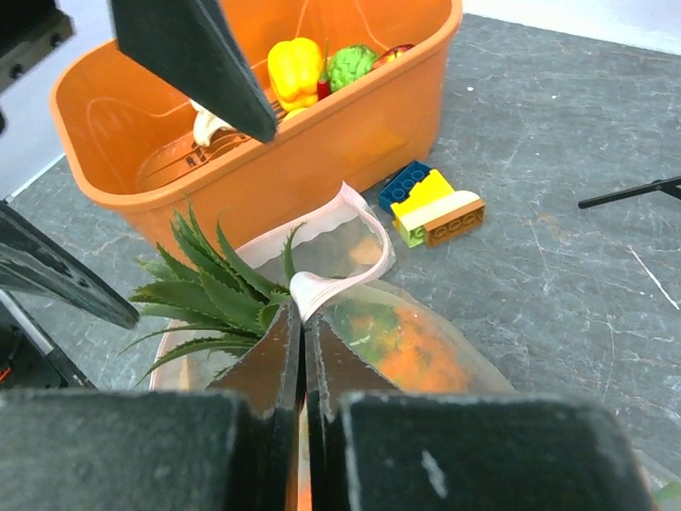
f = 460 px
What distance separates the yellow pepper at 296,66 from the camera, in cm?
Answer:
54.5 cm.
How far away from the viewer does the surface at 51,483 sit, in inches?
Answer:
1.1 in.
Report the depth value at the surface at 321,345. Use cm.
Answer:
10.3 cm.
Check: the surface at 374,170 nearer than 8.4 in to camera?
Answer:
No.
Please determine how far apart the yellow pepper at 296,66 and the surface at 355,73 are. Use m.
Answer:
0.078 m.
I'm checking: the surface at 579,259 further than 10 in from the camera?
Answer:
Yes.
